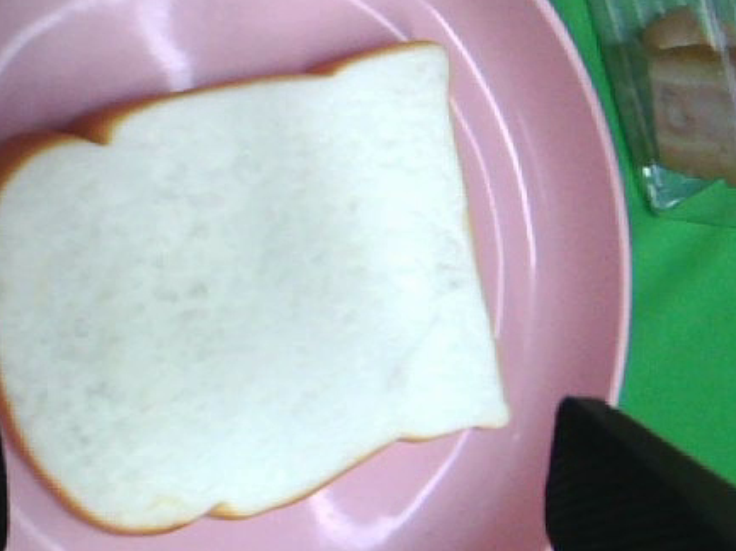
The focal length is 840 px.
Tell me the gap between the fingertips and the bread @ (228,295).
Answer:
I'd put it at 0.074 m.
